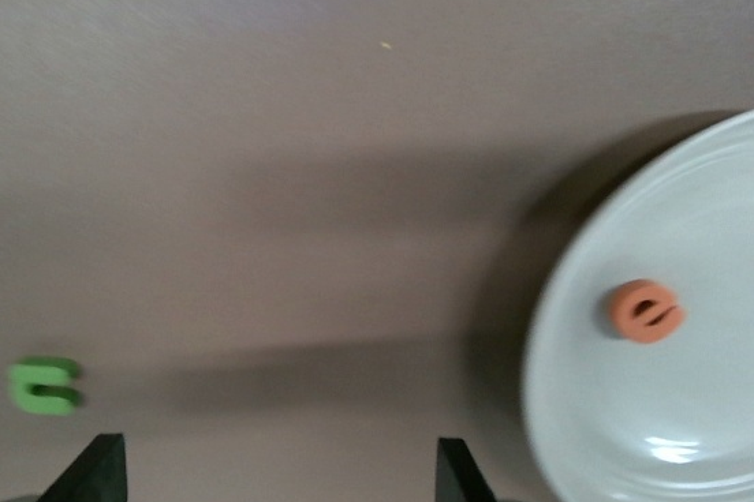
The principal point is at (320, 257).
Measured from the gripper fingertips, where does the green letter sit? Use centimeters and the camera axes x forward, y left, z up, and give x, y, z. (6.7, 10.9, 0.3)
